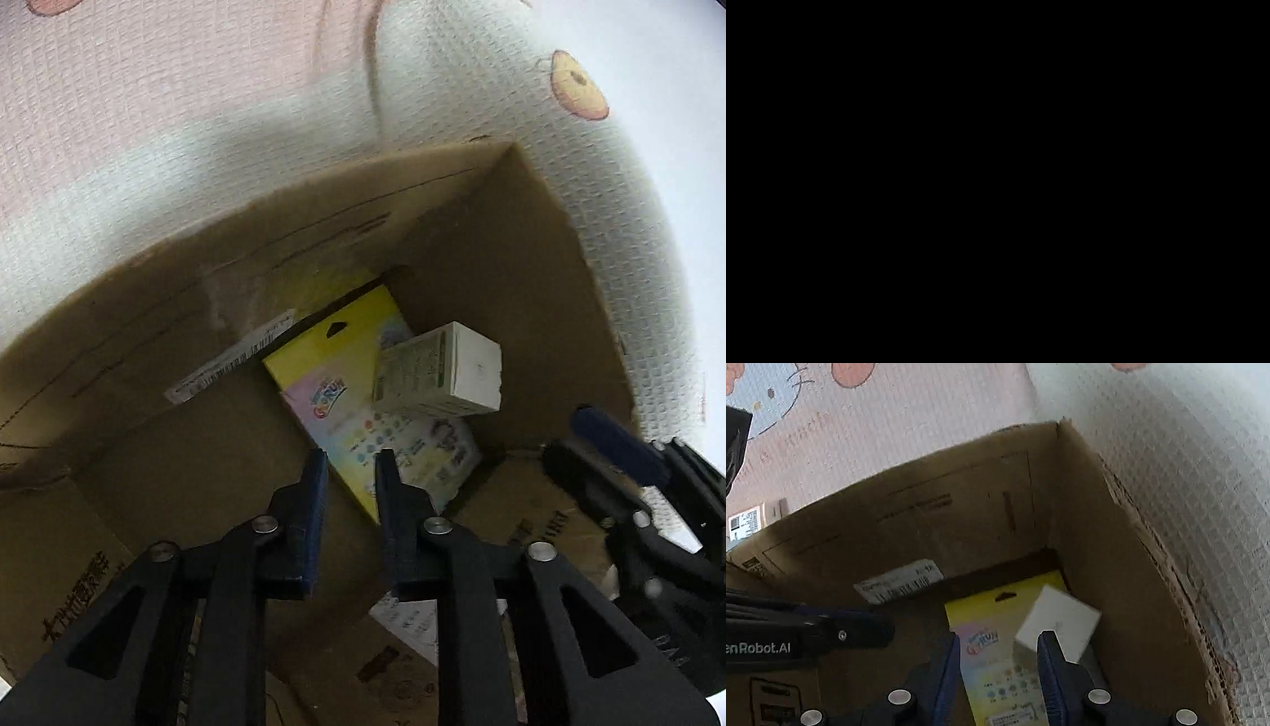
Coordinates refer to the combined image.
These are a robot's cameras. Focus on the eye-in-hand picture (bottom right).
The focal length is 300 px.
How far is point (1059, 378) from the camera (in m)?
0.226
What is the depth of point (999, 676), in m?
0.255
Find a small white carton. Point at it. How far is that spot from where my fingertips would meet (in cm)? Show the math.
Where the fingertips would meet: pixel (996, 641), depth ≈ 12.9 cm
Small white carton: pixel (1059, 622), depth ≈ 20.8 cm
Forward = object depth - fingertip depth = 20.8 - 12.9 = 7.9 cm
Right of the fingertips ≈ 4.6 cm
Down from the fingertips ≈ 0.9 cm
Total distance = sqrt(forward^2 + right^2 + down^2) = sqrt(7.9^2 + 4.6^2 + 0.9^2) = 9.2 cm
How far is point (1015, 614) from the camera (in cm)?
27.6
